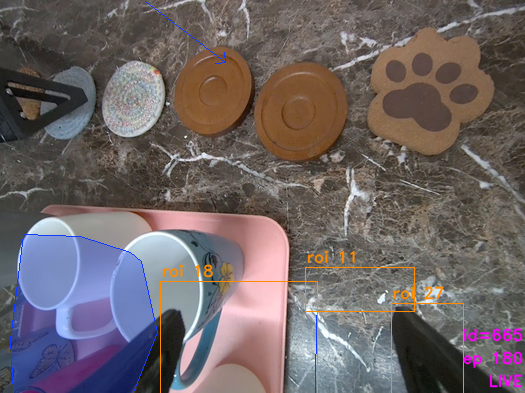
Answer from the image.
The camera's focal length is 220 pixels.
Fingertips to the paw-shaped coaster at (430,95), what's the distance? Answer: Measured from the fingertips, the paw-shaped coaster at (430,95) is 24.9 centimetres away.
